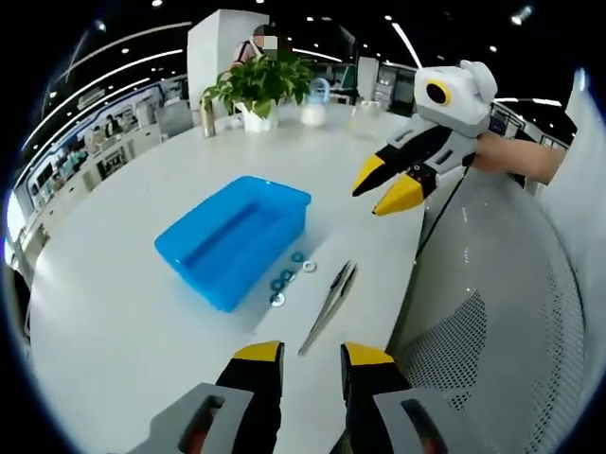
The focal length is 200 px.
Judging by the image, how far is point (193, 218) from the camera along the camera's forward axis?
224mm

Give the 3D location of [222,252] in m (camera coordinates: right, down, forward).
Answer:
(-0.123, 0.008, 0.244)

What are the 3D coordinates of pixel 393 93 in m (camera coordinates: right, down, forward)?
(2.173, -4.235, 4.025)

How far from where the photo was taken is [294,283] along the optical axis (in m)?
0.224

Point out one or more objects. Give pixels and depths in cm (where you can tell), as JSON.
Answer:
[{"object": "tweezers", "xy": [327, 306], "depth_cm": 20.5}, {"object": "washers", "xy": [291, 273], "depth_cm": 23.1}, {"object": "table", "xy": [124, 313]}]

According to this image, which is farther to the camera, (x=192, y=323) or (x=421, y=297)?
(x=421, y=297)

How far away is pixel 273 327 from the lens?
18.6 centimetres

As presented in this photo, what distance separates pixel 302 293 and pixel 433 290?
0.165 metres

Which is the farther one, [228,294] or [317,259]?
[317,259]

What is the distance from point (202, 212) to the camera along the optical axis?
0.235 metres

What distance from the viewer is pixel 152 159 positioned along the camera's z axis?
544mm

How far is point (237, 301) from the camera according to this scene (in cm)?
19.4

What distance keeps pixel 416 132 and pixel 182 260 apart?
321mm

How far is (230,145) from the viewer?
0.552 meters

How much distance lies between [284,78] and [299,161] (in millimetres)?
340

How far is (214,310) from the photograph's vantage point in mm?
192

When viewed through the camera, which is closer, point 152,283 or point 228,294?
point 228,294

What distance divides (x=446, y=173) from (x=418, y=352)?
0.592ft
